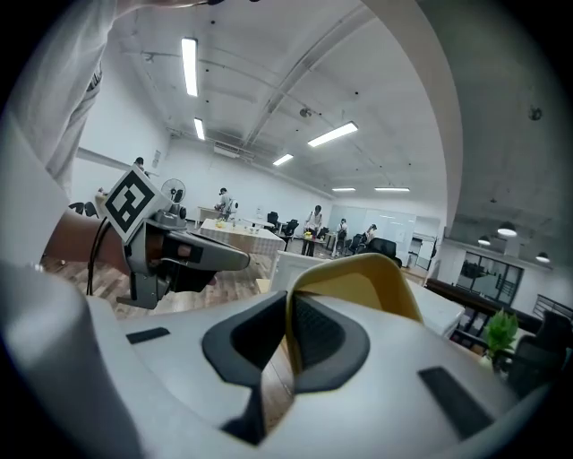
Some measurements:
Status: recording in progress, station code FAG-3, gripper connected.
- Out of the surface at (281, 141) and the surface at (241, 115), which is closer in?
- The surface at (241, 115).
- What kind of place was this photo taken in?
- a large indoor workspace
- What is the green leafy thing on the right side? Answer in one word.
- plant
- i need the depth for the surface at (203, 164)
- 4.16 m.
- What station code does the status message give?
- FAG-3
- camera to the surface at (277, 272) longer than camera to the container near (358, 280)?
- Yep.
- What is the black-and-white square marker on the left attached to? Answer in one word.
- gripper
- The surface at (406, 206): more than 2 m from the lens or not?
- Yep.
